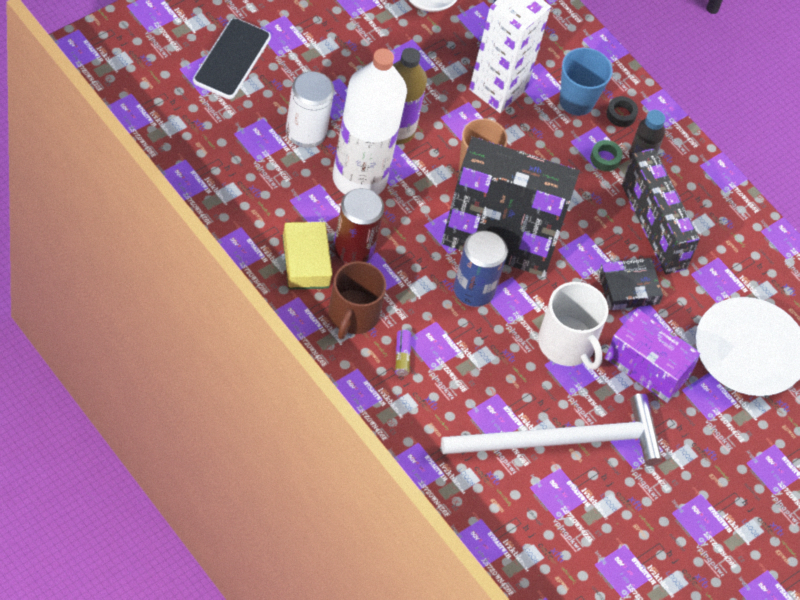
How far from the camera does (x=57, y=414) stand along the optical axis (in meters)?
4.490

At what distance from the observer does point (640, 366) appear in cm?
367.5

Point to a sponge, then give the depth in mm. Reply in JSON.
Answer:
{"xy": [307, 255], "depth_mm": 3705}

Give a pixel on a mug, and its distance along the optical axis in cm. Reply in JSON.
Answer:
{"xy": [356, 298], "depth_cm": 371.8}

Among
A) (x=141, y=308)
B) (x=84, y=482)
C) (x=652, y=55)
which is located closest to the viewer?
(x=141, y=308)

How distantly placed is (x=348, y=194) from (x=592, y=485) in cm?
57.5

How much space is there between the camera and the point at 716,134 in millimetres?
5039

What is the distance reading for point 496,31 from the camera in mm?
3814

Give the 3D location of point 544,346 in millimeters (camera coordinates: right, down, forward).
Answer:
(222, 71, 3701)

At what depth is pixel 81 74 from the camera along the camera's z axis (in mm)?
3881

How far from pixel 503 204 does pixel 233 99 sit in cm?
51.6

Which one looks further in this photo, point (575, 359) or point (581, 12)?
point (581, 12)

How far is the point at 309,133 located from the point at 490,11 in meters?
0.344

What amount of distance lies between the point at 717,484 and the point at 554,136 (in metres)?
0.665

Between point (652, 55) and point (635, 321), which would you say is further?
point (652, 55)

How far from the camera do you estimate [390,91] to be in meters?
3.616

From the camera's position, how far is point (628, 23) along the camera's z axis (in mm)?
5168

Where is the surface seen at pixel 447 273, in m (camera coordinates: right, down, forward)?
(0.074, -0.041, 3.769)

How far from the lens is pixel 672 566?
11.636 ft
